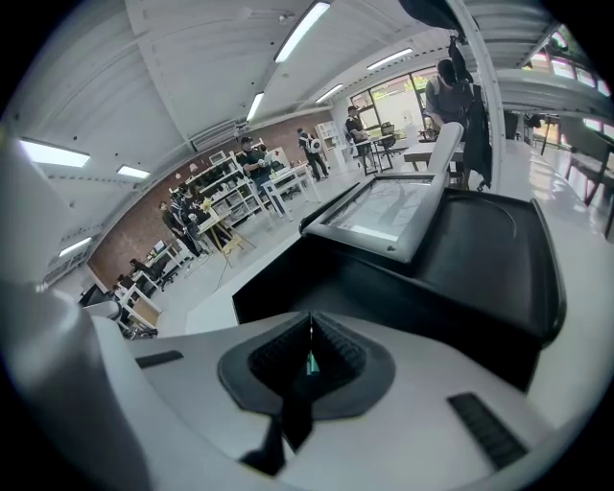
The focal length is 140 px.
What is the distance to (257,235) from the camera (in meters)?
2.665

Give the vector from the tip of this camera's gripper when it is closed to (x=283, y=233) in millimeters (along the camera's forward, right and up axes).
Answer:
(2152, -428, 179)

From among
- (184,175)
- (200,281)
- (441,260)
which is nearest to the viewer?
(441,260)

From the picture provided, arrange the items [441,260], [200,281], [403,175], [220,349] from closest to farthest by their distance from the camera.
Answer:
[220,349] → [441,260] → [403,175] → [200,281]

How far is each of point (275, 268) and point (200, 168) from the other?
15.594 ft

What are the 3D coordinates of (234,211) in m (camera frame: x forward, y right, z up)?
(3.756, -2.164, 0.851)

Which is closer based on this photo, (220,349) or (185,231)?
(220,349)

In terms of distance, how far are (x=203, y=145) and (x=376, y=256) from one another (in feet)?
16.227

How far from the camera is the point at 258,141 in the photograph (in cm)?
373.1

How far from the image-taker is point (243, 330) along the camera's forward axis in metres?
0.068

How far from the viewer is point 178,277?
2717 mm

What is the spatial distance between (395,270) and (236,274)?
2.076 m

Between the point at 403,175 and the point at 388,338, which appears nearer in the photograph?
the point at 388,338

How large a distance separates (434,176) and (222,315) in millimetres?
397

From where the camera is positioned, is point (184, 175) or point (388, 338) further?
point (184, 175)

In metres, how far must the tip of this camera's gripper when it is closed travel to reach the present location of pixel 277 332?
0.038

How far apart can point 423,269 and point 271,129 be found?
538.1 cm

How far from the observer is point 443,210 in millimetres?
107

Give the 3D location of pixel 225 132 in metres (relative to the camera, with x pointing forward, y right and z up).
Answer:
(3.115, -2.381, 3.050)

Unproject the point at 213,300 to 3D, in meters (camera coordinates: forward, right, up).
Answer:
(0.274, -0.219, -0.133)

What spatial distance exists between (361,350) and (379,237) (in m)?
0.079

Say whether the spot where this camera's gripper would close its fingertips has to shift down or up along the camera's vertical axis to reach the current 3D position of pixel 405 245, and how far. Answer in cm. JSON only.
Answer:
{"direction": "up", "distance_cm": 5.1}

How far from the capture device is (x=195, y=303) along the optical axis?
1646mm

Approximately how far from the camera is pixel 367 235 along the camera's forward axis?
111 millimetres

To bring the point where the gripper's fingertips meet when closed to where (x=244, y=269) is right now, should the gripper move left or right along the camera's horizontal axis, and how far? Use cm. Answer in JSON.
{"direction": "left", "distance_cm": 90.5}

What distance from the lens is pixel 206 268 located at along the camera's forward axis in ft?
7.813

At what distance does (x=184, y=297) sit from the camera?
74.43 inches
